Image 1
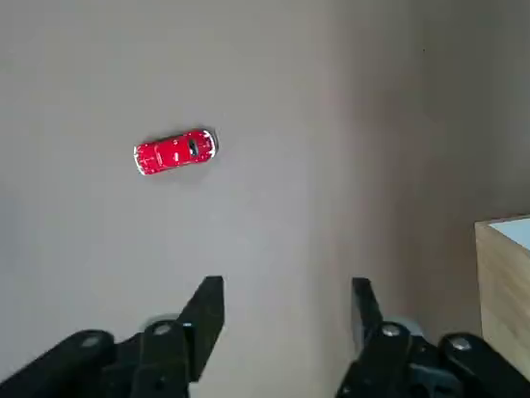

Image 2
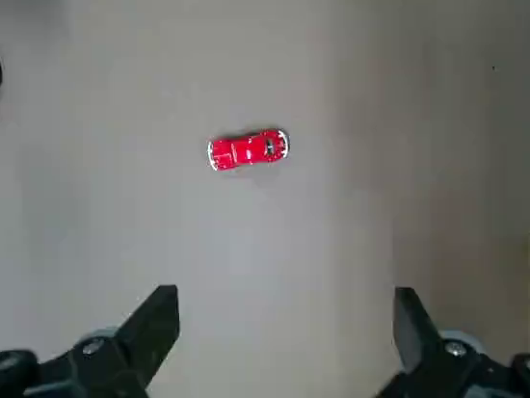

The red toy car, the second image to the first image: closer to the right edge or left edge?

Left edge

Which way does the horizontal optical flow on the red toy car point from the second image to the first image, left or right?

Left

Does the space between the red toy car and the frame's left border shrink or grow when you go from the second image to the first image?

Shrink

